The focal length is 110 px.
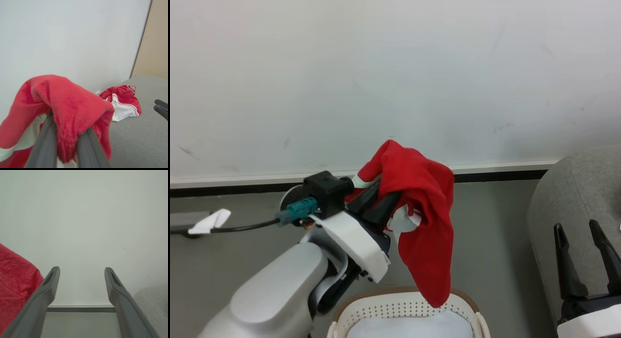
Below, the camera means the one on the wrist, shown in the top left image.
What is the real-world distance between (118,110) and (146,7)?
140.7cm

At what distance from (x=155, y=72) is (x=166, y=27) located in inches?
18.88

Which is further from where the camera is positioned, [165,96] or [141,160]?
[165,96]

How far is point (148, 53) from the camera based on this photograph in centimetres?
144.9

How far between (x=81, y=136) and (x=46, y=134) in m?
0.021

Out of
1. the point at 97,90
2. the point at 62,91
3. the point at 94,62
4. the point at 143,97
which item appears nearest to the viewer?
the point at 62,91

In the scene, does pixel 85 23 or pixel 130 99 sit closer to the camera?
pixel 130 99

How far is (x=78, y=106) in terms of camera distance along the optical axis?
78mm

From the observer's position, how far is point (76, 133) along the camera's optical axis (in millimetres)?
68

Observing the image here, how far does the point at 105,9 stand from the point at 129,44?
0.644 meters

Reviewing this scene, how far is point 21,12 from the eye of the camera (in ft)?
1.475

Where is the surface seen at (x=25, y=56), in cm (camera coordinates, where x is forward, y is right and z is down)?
(52.0, -28.2, -13.8)

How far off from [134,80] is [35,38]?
0.763m

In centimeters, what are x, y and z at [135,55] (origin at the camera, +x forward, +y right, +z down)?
(166.2, 68.4, -38.0)

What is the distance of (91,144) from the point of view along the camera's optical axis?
0.204 ft

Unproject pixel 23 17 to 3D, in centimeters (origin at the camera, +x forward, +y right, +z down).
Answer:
(46.5, -26.0, -29.3)

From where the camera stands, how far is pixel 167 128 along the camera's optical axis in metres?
0.495

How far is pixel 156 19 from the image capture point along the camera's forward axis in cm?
132.4

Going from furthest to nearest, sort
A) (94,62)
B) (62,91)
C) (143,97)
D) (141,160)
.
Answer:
(94,62) > (143,97) > (141,160) > (62,91)

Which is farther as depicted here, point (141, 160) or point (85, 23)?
point (85, 23)

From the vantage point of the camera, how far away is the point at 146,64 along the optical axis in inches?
58.83

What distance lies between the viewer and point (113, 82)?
141.0 cm

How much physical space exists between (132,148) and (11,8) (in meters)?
0.718
